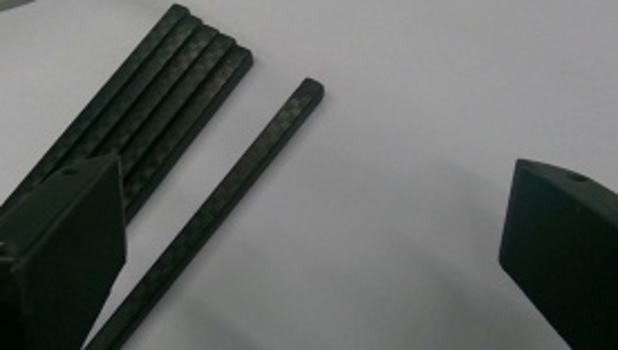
please estimate depth for point column 612, row 344
(Unit: meters)
0.07
What's the range from the camera to the bundled black rods @ column 162, row 88 (meters)?
0.13
what is distance of point column 186, row 295 to the camera
(Unit: meters)
0.12
What's the depth to point column 498, row 149 (meters)?
0.13
how much deeper in the frame is point column 195, row 5 than point column 195, row 102
(Unit: meters)
0.02
What's the front-to-back distance from point column 101, row 207 to point column 464, row 310, relative to the camera (meters)?
0.04
